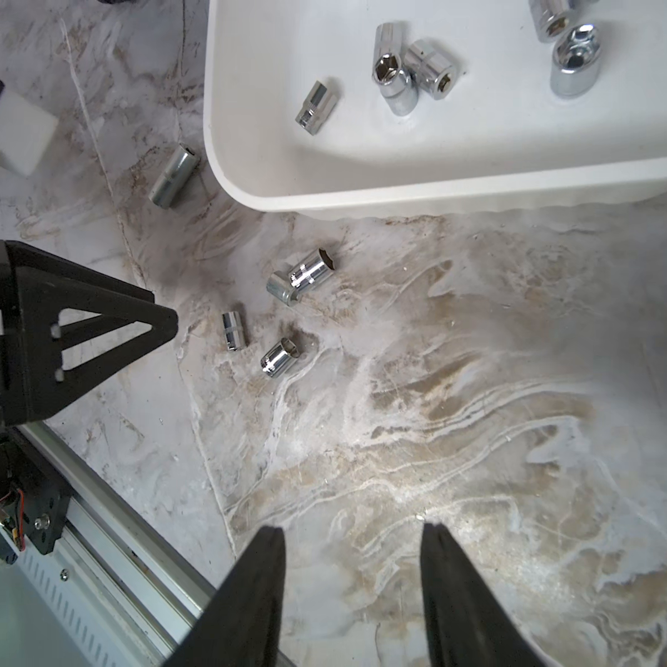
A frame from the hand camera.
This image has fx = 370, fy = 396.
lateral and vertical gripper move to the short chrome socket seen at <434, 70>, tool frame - Right 4.0 centimeters and up 11.4 centimeters
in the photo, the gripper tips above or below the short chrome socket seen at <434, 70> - Below
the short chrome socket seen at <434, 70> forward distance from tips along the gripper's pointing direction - 16.7 centimeters
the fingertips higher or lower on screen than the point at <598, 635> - Higher
